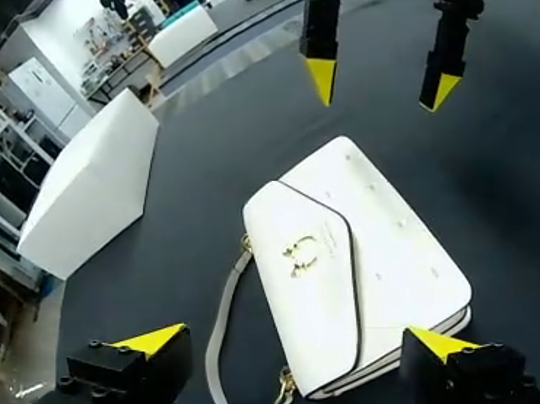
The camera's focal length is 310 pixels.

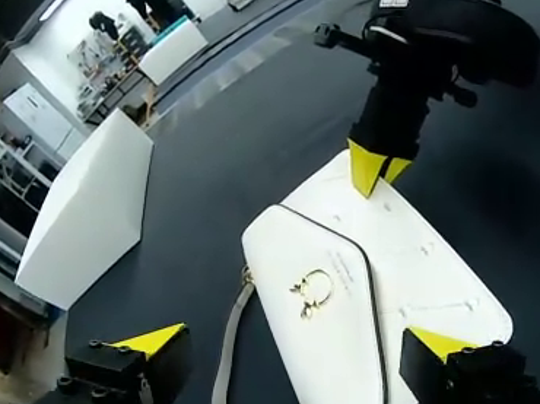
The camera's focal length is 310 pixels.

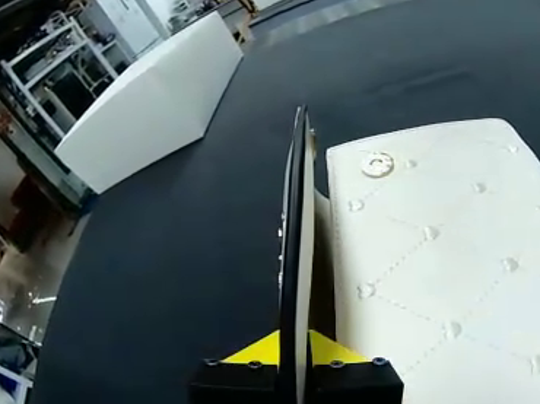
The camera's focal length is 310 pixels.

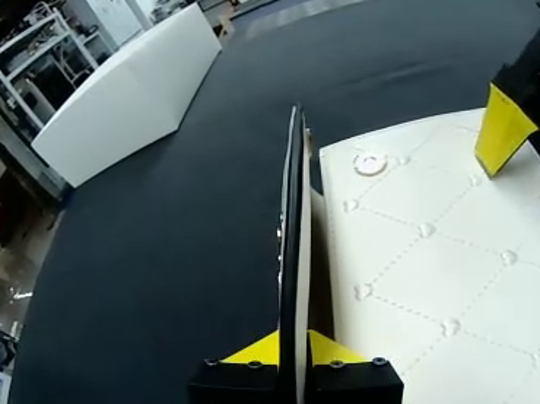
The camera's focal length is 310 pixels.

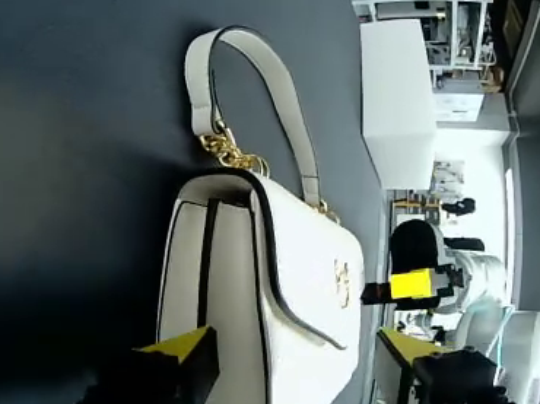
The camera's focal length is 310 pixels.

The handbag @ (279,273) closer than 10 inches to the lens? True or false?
True
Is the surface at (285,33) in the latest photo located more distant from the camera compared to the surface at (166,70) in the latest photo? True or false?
True
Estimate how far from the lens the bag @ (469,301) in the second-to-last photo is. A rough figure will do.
Roughly 4 inches
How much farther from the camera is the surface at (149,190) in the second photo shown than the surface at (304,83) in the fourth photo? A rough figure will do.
9 inches
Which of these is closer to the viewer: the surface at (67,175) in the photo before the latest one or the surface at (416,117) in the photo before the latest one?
The surface at (416,117) in the photo before the latest one
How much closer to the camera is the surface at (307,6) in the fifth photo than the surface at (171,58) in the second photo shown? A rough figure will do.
41 inches
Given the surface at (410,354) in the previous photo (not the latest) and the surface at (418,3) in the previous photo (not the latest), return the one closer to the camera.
The surface at (410,354) in the previous photo (not the latest)
